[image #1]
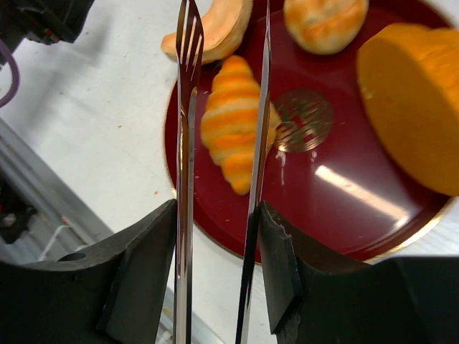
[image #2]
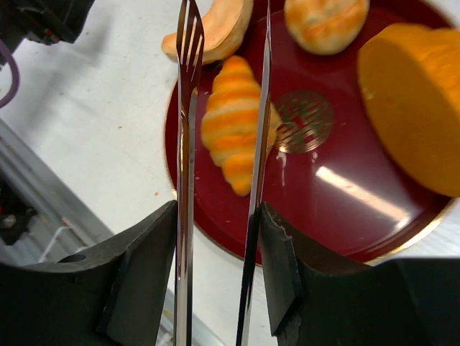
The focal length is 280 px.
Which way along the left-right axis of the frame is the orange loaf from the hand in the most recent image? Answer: right
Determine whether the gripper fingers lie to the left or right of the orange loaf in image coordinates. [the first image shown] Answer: left
